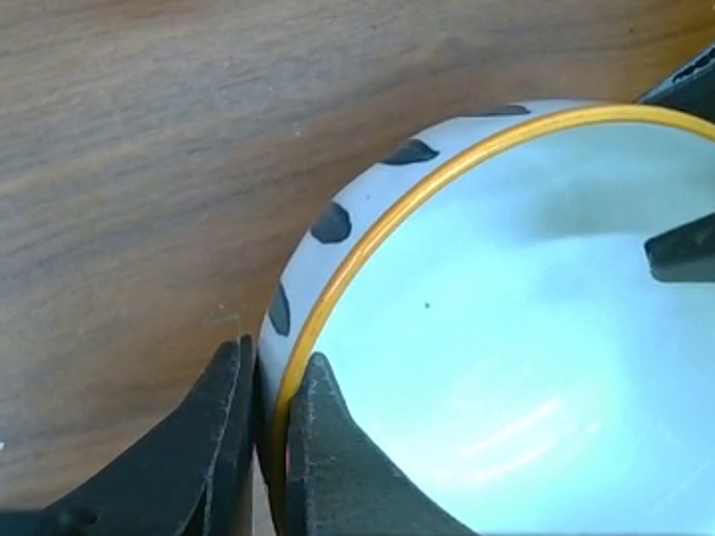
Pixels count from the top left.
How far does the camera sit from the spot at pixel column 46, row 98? 251 millimetres
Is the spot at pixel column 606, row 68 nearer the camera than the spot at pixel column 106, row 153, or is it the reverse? the spot at pixel column 106, row 153
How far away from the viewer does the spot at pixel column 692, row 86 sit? 144 millimetres
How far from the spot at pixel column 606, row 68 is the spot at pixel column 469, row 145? 204 millimetres
